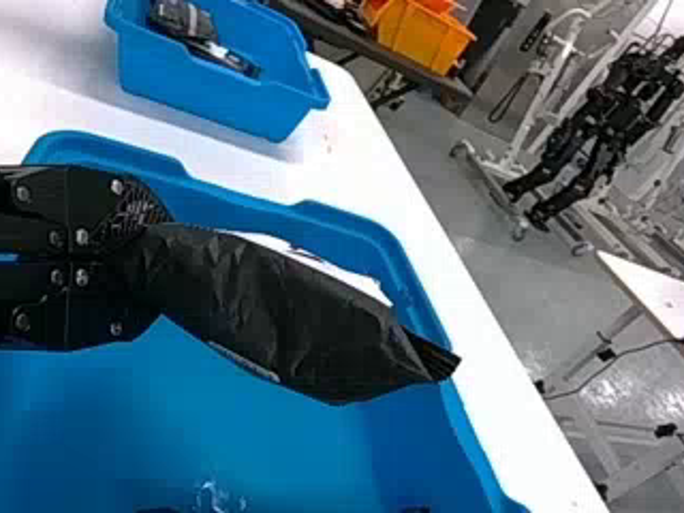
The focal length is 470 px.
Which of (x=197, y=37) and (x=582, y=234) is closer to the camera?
(x=197, y=37)

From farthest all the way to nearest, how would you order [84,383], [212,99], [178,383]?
[212,99] → [178,383] → [84,383]

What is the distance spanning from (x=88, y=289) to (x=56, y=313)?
1.2cm

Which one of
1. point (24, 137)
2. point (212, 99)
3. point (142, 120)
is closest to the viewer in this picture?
point (24, 137)

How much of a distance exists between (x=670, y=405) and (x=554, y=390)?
64.81 inches

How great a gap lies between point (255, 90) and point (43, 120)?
0.200 m

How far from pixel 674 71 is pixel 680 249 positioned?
265.9 cm

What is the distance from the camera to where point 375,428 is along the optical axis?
0.286 metres

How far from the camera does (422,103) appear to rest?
177.21 inches

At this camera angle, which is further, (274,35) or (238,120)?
(274,35)

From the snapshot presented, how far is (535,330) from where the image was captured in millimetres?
2253

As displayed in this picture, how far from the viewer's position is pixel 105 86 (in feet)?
1.505

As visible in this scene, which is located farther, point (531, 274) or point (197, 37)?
point (531, 274)

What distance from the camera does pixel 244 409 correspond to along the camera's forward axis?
0.265 metres

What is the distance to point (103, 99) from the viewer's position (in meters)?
0.439

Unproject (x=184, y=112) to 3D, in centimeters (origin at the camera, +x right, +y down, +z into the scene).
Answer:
(-17.2, -15.8, 49.7)

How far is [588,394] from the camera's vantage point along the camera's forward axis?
2104mm

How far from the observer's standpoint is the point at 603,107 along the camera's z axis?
9.300 ft

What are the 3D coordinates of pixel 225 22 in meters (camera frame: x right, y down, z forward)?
(-0.177, -0.356, 0.692)

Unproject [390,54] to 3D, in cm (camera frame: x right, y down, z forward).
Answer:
(15.1, -64.2, 147.6)

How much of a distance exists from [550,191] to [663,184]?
142.0 centimetres

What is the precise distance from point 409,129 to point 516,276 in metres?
1.632

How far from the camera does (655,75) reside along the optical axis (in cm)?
272.3
